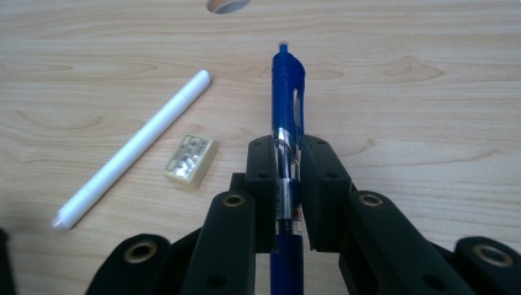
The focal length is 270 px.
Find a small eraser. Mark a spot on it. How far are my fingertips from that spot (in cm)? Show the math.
Where the fingertips would meet: at (281, 162), depth ≈ 11.2 cm
Small eraser: at (192, 157), depth ≈ 16.8 cm
Forward = object depth − fingertip depth = 16.8 − 11.2 = 5.6 cm
Right of the fingertips ≈ -5.1 cm
Down from the fingertips ≈ 0.0 cm
Distance = √(forward² + right² + down²) = √(5.6² + (-5.1)² + 0.0²) = 7.6 cm
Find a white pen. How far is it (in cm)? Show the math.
Location: (92, 189)
Opposite edges: (55, 228), (209, 74)
Span in the image = √((209 − 55)² + (228 − 74)²) = 218 px
Physical span ≈ 14.5 cm
Distance from the camera = focal length × physical span / span in the image = 270 × 14.5 / 218 = 18.0 cm
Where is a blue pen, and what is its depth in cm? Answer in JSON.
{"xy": [288, 73], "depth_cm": 12.8}
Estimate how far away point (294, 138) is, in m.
0.112
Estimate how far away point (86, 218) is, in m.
0.173
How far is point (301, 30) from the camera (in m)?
0.235
